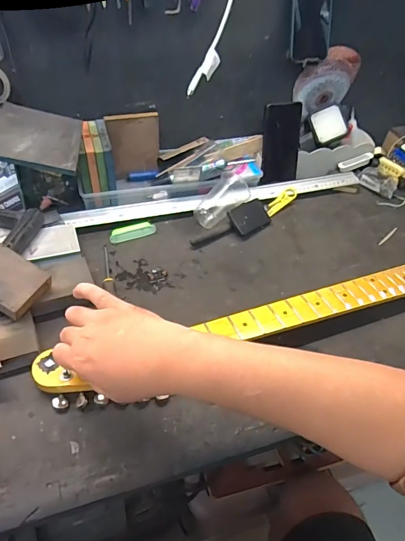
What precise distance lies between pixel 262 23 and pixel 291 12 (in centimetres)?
5.0

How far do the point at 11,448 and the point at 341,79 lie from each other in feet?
2.735

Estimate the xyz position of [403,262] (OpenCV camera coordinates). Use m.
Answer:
(0.334, -0.013, 0.667)

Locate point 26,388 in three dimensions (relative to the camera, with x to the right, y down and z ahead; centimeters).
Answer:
(-21.4, 14.3, 46.2)

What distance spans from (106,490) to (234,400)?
0.594ft

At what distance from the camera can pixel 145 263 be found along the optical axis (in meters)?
0.634

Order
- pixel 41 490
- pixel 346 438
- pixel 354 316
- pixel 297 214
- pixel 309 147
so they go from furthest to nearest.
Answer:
pixel 309 147 > pixel 297 214 > pixel 354 316 > pixel 41 490 > pixel 346 438

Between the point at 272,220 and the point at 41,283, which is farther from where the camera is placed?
the point at 272,220

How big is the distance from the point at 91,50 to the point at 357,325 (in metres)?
0.590

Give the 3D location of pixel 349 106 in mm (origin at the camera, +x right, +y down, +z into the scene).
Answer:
(316, -351, 878)

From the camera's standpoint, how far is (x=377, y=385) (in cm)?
31.2

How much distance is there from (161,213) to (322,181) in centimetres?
34.6

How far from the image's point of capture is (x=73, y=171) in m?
0.608

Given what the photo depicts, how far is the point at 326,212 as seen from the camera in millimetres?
781

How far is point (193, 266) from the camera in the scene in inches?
25.18

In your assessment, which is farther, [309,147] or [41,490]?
[309,147]

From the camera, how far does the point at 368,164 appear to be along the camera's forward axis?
2.822 ft

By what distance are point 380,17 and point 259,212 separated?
0.428 meters

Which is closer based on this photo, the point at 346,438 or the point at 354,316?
the point at 346,438

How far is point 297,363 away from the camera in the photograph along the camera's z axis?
0.334 metres

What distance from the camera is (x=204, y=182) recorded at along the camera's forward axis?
0.733 metres

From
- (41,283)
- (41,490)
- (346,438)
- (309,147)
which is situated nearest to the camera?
(346,438)

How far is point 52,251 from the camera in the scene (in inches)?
23.80
